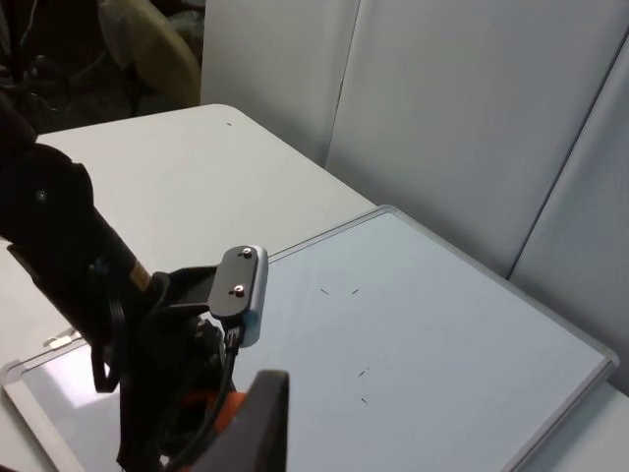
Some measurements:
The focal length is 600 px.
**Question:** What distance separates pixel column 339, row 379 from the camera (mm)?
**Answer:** Estimated at 643 mm.

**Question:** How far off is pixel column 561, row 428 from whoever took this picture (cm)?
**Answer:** It's 65.4 cm away.

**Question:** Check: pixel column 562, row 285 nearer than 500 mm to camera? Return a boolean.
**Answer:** False

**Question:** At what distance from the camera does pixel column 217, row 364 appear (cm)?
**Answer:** The depth is 41.8 cm.

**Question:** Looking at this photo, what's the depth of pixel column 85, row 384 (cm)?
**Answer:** Its depth is about 58.3 cm.

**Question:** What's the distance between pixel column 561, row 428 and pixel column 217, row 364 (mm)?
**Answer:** They're about 425 mm apart.

